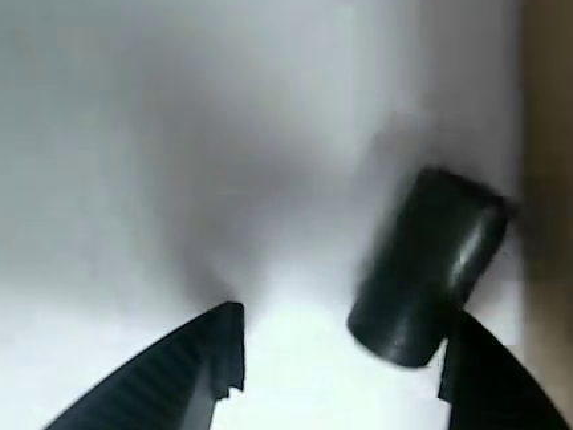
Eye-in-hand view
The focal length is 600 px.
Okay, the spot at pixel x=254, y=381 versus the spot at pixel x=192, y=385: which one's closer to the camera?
I'd say the spot at pixel x=192, y=385.
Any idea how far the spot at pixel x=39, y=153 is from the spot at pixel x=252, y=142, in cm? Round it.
My estimate is 4 cm.
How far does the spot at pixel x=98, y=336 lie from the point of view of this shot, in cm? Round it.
Depth: 12 cm.
